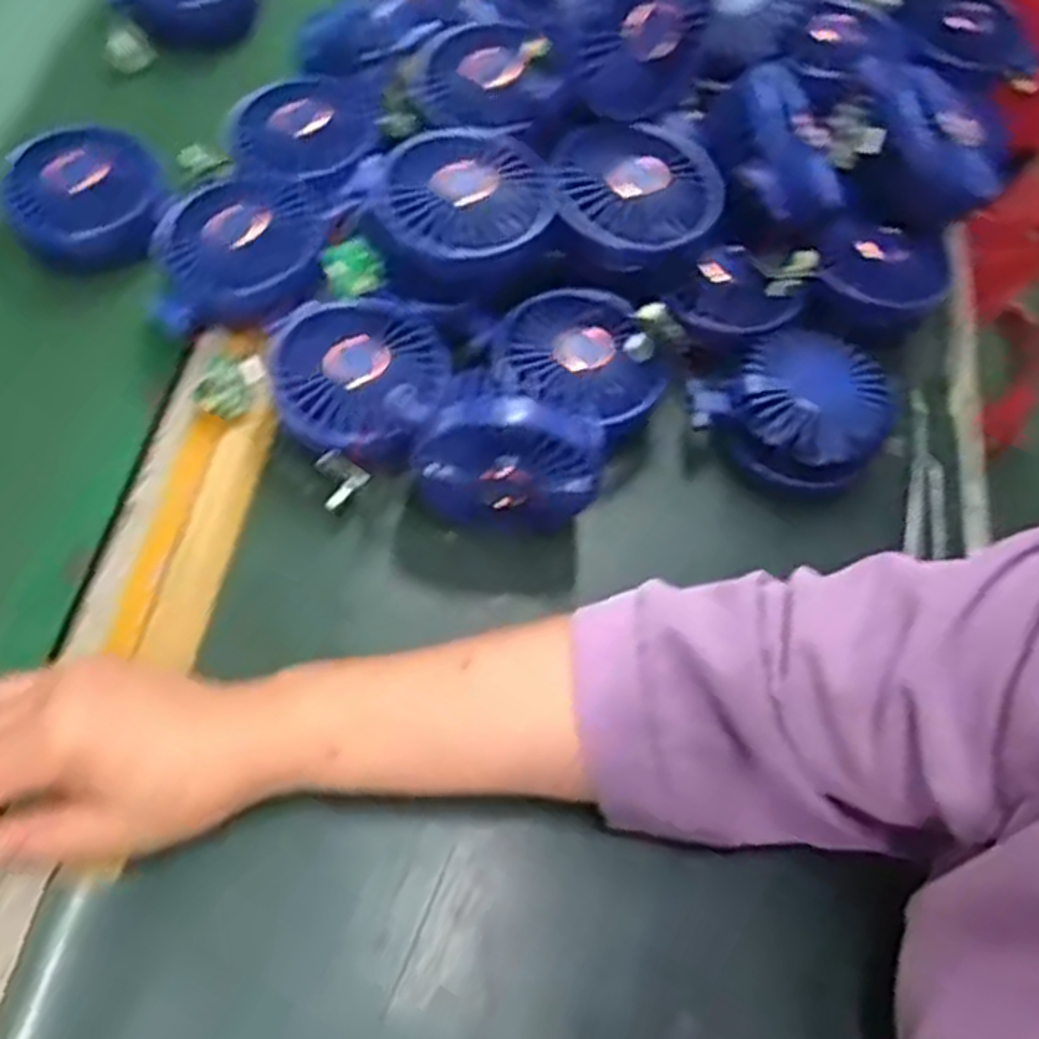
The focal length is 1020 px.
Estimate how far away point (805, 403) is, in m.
0.523
